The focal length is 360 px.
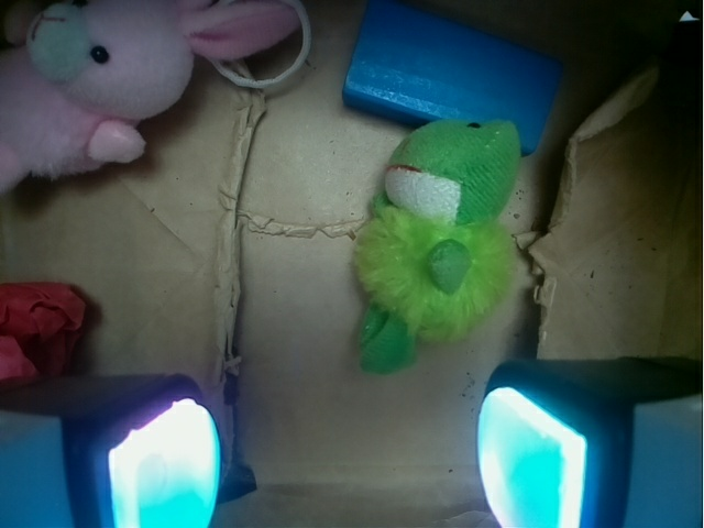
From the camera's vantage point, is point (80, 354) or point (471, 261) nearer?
point (471, 261)

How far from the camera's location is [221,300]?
0.12m

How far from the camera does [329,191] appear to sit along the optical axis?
12.1cm

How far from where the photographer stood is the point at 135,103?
0.09 m

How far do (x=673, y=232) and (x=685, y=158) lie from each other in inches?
1.01

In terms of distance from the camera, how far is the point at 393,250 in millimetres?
96

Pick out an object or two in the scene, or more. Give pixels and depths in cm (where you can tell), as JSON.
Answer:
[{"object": "blue block", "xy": [450, 72], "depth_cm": 10.6}, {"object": "white ring", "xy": [268, 50]}, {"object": "pink plush bunny", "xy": [100, 72], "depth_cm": 8.1}, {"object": "green animal", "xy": [439, 246], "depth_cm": 8.6}]

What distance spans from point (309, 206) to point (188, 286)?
0.05 m

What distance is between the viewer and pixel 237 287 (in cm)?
12.0

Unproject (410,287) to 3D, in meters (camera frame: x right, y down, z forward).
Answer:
(0.020, 0.005, 0.093)

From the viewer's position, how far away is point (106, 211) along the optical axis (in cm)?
11.9

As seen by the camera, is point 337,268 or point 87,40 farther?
point 337,268

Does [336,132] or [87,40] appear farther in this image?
[336,132]

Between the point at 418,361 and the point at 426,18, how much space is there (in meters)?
0.11

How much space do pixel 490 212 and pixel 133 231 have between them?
11.1 centimetres

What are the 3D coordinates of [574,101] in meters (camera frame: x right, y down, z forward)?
(0.081, -0.056, 0.116)

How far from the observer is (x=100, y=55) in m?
0.08

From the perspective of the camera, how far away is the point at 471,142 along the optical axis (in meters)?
0.09
